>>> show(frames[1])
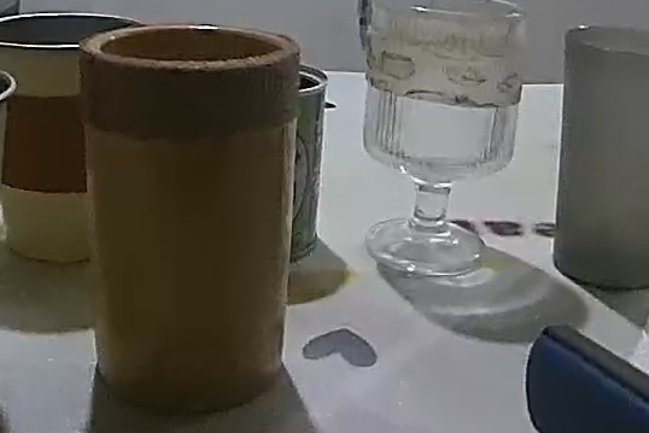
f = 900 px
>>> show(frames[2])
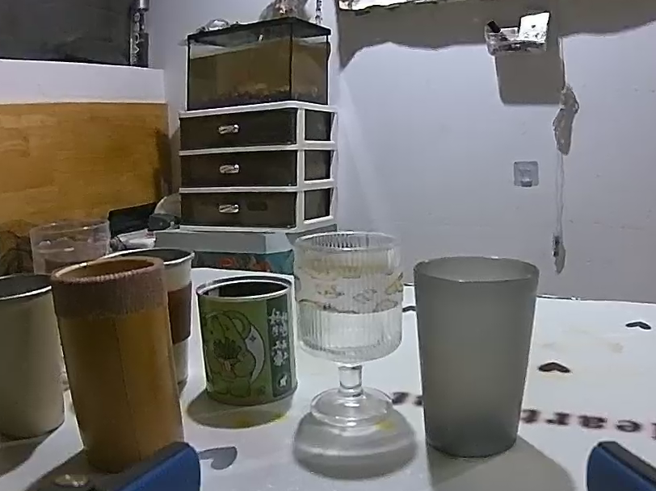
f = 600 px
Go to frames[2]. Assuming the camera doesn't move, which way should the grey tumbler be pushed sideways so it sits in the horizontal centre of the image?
Left
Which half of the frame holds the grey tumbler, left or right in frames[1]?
Right
